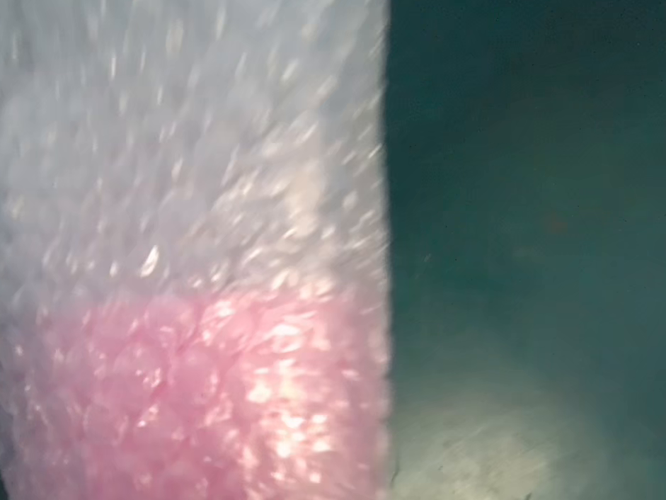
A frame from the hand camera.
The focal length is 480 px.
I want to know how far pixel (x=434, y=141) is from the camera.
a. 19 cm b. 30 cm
a

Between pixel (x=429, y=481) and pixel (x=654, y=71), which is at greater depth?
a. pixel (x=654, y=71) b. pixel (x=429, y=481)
a

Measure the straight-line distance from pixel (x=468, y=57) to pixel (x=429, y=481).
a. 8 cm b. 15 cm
b

